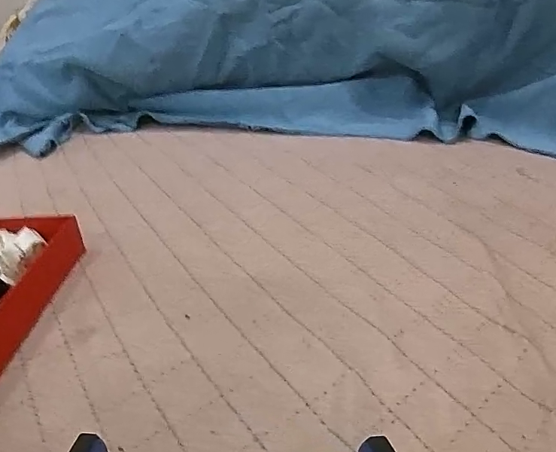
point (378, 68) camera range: 54.2 centimetres
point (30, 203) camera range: 45.2 centimetres
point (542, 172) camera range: 43.2 centimetres
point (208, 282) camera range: 31.5 centimetres
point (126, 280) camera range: 32.3 centimetres
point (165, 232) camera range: 37.4 centimetres
